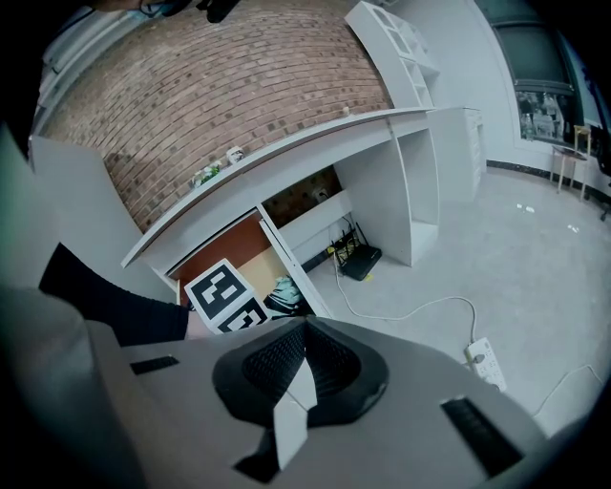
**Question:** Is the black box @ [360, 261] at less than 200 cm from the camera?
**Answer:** Yep.

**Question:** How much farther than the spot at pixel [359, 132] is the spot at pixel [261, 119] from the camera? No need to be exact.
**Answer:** About 30 cm.

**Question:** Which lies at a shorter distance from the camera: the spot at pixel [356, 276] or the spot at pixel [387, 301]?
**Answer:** The spot at pixel [387, 301].

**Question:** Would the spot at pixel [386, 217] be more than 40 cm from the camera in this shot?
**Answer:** Yep.

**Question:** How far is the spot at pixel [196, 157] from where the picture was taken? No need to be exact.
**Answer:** About 58 cm.

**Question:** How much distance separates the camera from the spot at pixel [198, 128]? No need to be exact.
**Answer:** About 52 cm.

